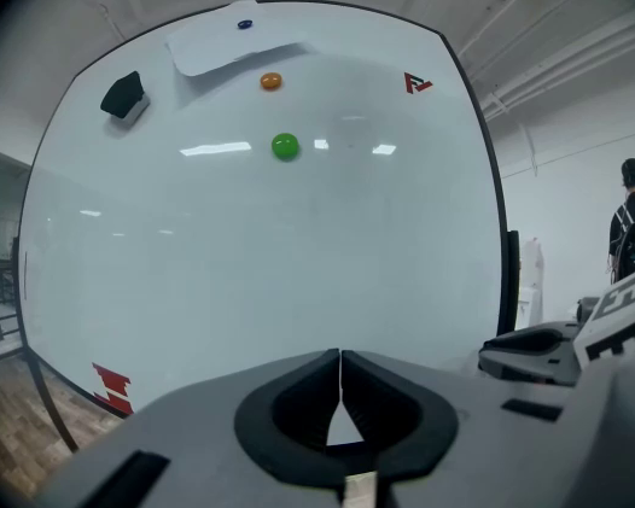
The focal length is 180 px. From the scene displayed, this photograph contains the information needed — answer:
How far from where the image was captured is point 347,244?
20.0cm

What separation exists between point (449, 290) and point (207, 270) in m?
0.301

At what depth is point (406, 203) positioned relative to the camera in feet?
0.675

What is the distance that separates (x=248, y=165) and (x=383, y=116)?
7.59 inches

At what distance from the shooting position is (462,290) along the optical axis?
0.669 feet

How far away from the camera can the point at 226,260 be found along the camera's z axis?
0.634 feet

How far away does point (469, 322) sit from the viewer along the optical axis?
0.202 metres

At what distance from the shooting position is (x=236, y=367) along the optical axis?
187 millimetres

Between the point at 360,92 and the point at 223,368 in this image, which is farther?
the point at 360,92

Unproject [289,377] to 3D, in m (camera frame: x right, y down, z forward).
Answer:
(-0.014, 0.054, 0.071)

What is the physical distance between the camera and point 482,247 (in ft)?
0.685

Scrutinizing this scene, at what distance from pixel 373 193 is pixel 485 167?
229mm

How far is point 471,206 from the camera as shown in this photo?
211mm

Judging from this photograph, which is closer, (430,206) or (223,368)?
(223,368)

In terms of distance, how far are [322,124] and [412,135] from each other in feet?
0.413

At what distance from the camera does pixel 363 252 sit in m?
0.200

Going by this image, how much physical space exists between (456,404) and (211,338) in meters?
0.230

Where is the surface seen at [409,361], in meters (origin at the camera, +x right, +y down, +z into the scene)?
(0.117, 0.140, 0.195)

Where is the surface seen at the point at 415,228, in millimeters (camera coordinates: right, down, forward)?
(121, -32, 205)

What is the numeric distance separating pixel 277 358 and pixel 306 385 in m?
0.139
